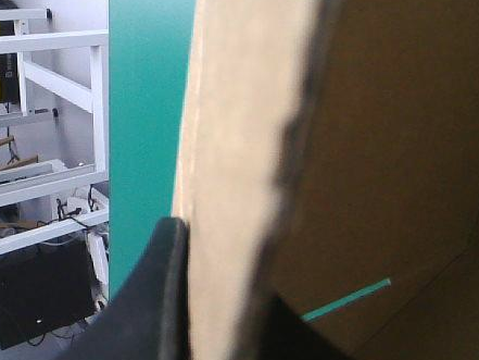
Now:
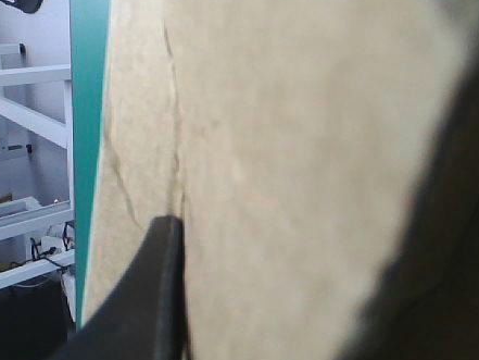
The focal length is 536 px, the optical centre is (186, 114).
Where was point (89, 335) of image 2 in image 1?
on the gripper
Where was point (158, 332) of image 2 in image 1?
on the gripper
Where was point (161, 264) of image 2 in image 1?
on the gripper
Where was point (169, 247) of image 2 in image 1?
on the gripper
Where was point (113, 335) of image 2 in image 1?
on the gripper
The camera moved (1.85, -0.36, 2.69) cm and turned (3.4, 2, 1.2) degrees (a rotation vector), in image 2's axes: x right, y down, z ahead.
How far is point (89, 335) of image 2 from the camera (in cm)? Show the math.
Same point in image 1: it moves with the camera, so can't triangulate
Depth ~ 7.3 cm
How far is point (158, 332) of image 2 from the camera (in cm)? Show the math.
Same point in image 1: it moves with the camera, so can't triangulate
Depth ~ 7.3 cm
